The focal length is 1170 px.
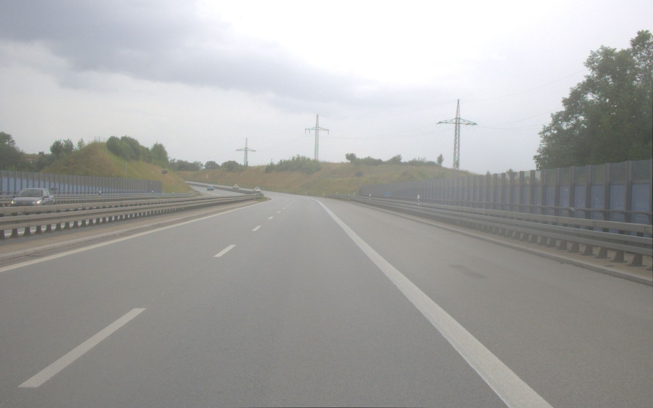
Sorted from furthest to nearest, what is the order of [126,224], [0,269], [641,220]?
[126,224], [641,220], [0,269]

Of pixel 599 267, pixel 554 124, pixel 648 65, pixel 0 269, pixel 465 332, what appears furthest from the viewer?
pixel 554 124

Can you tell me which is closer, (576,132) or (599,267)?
(599,267)

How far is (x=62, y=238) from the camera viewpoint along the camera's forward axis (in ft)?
103

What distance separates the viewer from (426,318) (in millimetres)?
13945

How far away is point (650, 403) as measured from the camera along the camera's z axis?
27.5ft

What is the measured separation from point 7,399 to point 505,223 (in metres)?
30.8

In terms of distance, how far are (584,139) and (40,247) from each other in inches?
1057

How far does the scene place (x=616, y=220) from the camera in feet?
96.6

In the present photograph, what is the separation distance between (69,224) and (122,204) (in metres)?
9.27

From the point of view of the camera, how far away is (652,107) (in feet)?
146

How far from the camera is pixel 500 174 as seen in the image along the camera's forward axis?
4946cm

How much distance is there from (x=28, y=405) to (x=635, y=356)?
18.6 feet

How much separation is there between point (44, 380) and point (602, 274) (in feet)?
46.1

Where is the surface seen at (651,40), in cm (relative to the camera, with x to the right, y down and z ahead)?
(1294, -625, 4613)

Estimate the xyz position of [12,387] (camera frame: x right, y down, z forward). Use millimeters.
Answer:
(-2356, 1412, 8809)

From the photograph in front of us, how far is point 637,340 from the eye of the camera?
12.0 meters

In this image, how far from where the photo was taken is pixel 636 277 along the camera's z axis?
2025 centimetres

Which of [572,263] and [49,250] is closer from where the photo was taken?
[572,263]

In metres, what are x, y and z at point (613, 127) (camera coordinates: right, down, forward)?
(10.41, -2.60, 41.94)

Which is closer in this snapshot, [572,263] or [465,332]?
[465,332]

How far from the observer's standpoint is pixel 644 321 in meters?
13.8

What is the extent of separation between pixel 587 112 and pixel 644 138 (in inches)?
128
